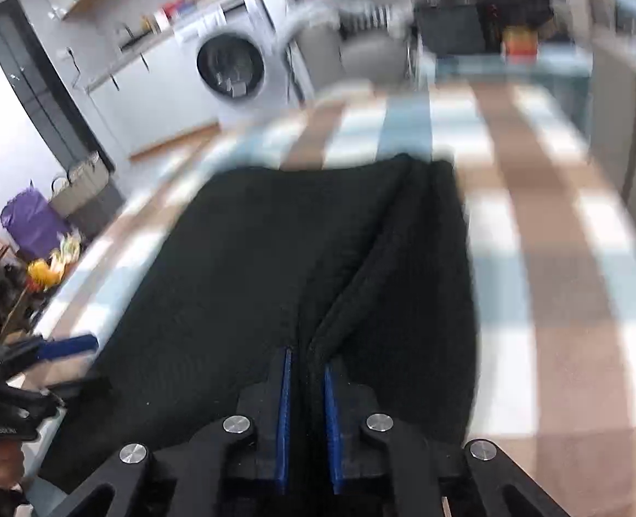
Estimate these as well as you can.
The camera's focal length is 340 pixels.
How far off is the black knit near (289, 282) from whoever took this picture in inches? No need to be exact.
Roughly 9 inches.

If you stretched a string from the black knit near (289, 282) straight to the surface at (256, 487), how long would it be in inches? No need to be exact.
I get 7 inches.

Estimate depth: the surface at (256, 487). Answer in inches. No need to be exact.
Maybe 2 inches.

